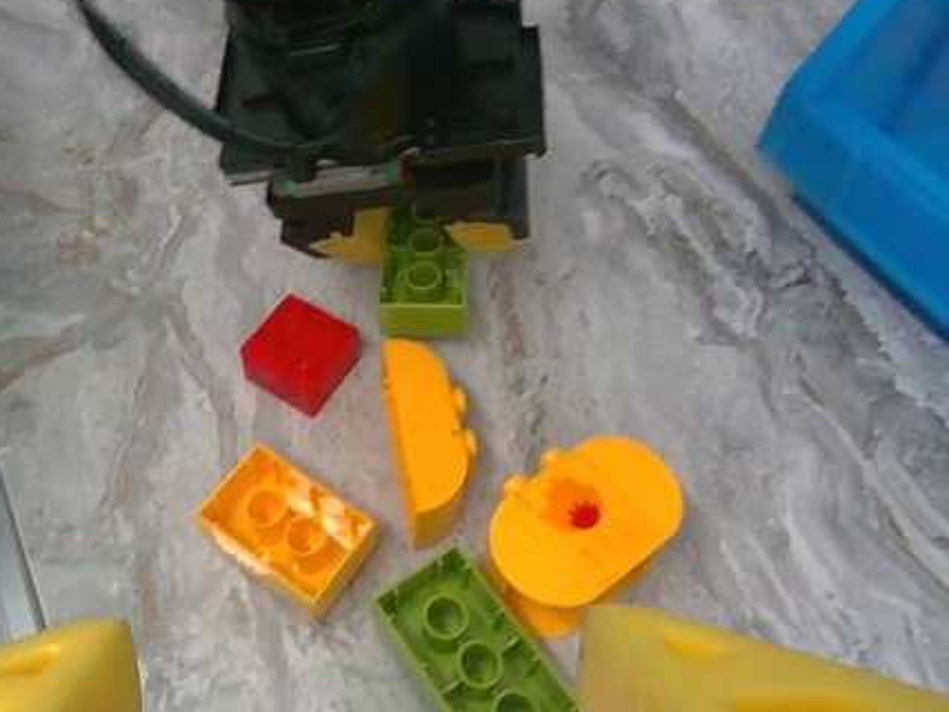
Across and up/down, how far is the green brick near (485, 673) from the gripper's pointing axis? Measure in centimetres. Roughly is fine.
right: 4 centimetres / down: 12 centimetres
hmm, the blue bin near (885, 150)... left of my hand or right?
right
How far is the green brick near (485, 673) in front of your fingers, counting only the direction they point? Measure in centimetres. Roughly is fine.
11 centimetres
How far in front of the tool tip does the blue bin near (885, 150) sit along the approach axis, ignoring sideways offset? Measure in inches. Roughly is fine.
9 inches
